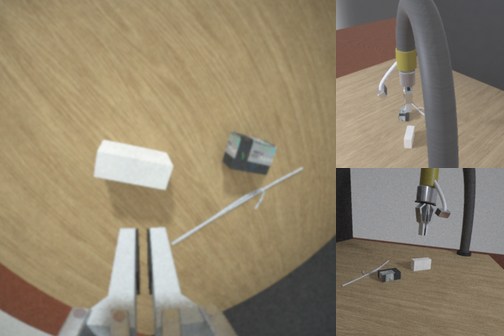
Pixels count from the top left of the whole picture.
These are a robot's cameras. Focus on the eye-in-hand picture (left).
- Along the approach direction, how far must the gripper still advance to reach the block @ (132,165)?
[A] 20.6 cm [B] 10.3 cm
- [B]
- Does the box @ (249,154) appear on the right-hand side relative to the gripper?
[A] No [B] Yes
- [B]
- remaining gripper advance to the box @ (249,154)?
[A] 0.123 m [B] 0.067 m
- [A]
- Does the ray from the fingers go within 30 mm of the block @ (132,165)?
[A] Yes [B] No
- [A]
